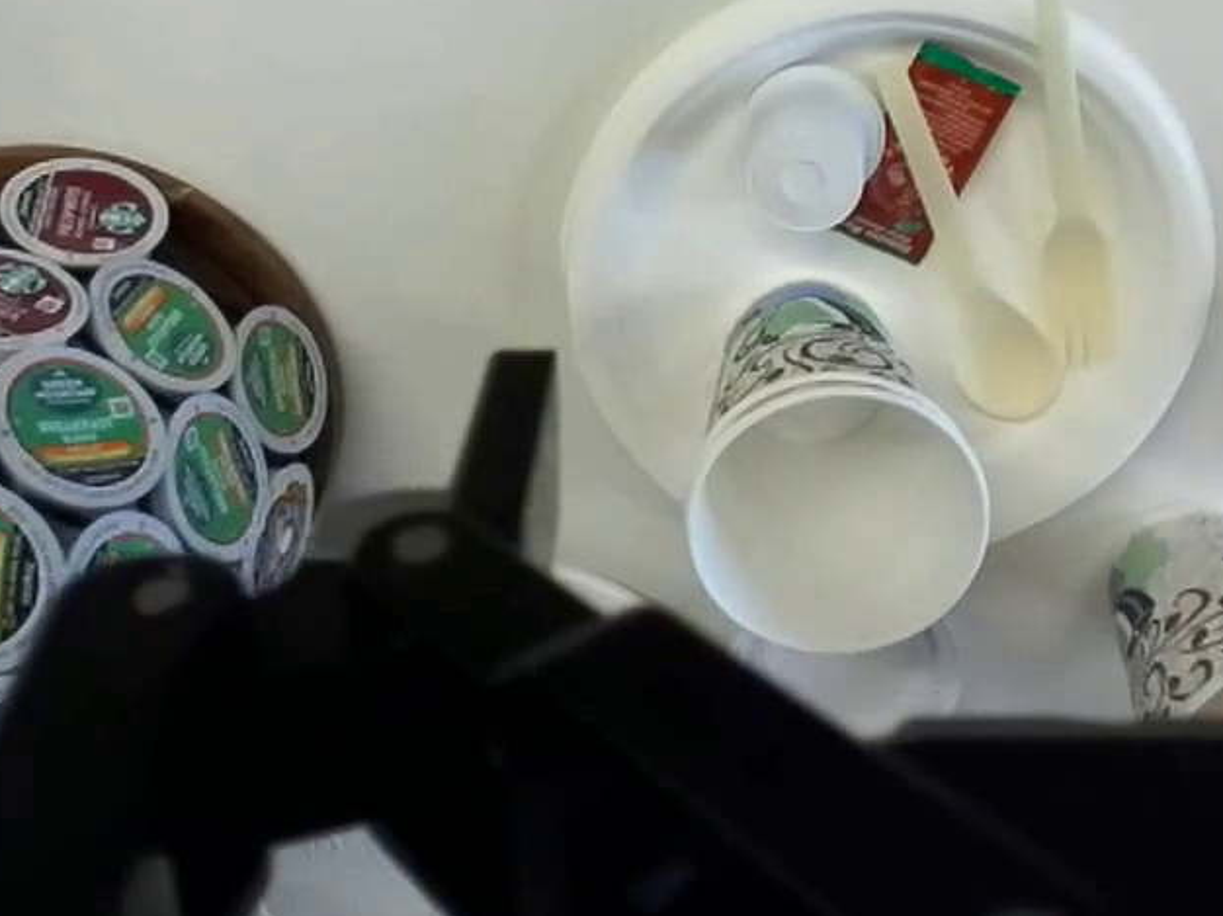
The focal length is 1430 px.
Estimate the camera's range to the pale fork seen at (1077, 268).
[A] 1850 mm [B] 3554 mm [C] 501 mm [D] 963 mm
[C] 501 mm

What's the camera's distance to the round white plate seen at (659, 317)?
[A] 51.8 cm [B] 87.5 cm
[A] 51.8 cm

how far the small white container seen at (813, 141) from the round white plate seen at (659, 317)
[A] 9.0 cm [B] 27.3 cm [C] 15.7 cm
[A] 9.0 cm

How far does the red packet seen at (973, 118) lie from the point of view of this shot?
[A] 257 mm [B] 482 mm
[B] 482 mm

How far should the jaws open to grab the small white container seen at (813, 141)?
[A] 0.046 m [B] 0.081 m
[A] 0.046 m

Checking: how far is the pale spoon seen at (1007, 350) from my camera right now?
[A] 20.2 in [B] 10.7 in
[A] 20.2 in

